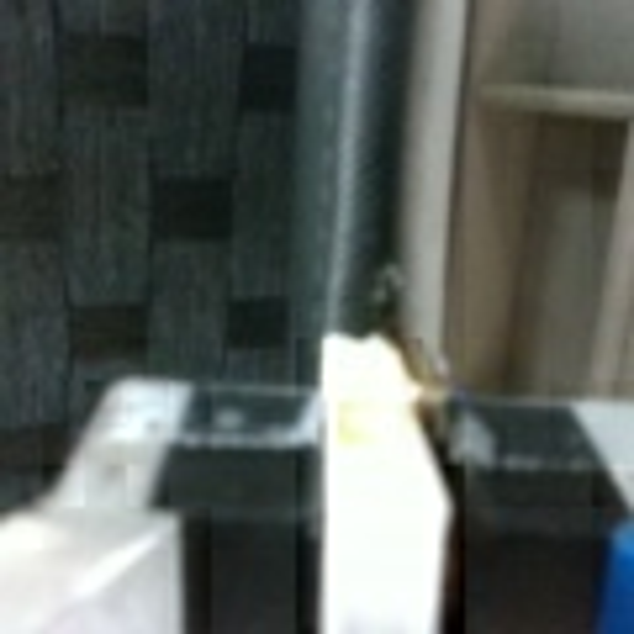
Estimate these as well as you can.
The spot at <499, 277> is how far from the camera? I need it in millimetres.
Close to 361 millimetres.
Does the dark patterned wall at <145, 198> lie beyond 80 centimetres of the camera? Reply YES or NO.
NO
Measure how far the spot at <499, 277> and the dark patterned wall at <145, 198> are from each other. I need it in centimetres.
My estimate is 16.2 centimetres.
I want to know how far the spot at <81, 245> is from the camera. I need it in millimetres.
357 millimetres, roughly.
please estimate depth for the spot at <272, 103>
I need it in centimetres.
It's about 35.6 centimetres away.
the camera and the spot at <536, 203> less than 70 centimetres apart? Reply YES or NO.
YES
